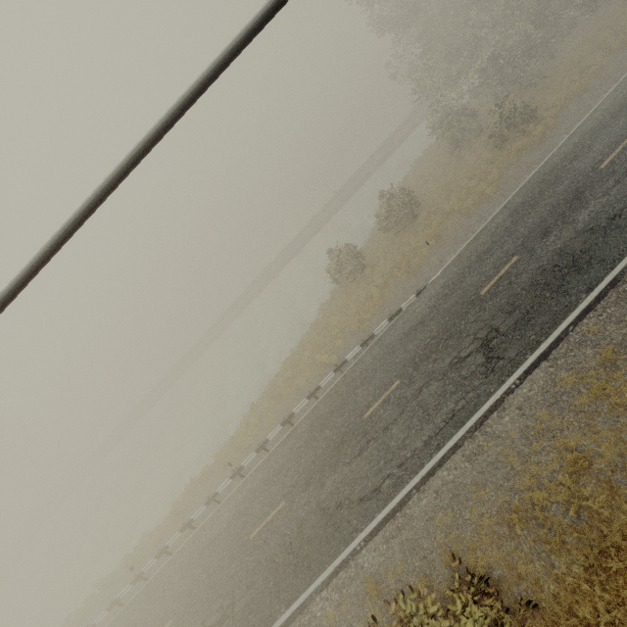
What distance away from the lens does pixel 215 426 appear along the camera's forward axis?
86.2 ft

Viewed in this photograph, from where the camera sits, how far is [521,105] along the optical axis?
64.5 feet

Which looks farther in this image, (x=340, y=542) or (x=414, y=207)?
(x=414, y=207)

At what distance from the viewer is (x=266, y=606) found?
1127 cm

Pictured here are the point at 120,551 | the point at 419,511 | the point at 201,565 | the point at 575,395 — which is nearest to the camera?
the point at 575,395

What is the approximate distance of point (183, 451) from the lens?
91.0 feet

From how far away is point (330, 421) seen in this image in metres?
15.2

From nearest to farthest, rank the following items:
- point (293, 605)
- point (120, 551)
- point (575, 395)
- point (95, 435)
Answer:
point (575, 395) < point (293, 605) < point (120, 551) < point (95, 435)

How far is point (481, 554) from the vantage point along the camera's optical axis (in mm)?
7887

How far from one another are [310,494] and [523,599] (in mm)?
7828

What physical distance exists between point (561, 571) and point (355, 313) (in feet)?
49.1

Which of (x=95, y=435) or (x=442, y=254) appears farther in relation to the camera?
(x=95, y=435)

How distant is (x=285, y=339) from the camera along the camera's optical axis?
27453mm

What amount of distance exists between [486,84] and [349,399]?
89.9 ft

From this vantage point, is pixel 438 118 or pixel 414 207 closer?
pixel 414 207

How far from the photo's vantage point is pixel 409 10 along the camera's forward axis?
2253 cm

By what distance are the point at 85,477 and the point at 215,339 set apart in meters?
28.0

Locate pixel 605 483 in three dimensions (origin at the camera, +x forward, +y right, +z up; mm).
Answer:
(7418, 6920, -4022)
